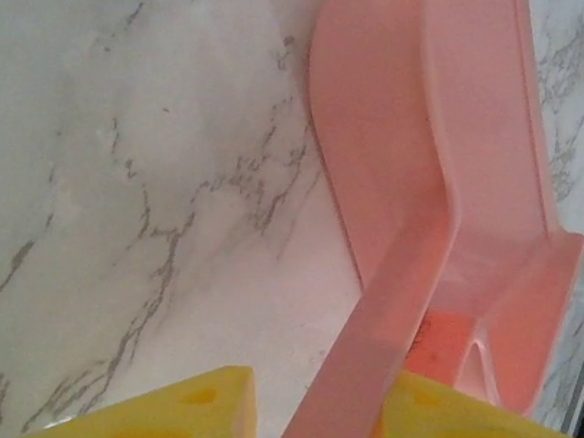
Please tell me the depth of point (421, 276) as seen from the camera. In cm, please. Answer in JSON.
=> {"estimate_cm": 9.8}
Depth estimate for point (161, 201), please. In cm, please. Answer in JSON.
=> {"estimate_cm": 10.6}
depth of point (174, 389)
In cm, please. Answer in JSON.
=> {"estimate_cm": 8.3}
Of point (213, 427) and point (363, 308), which lies nearer to the camera? Answer in JSON.
=> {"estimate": "point (213, 427)"}
quick q: point (299, 393) under 20 centimeters from the cam? Answer in JSON.
=> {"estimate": true}
What's the depth of point (544, 341) in this frame in cm? Answer in JSON.
=> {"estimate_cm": 16.7}
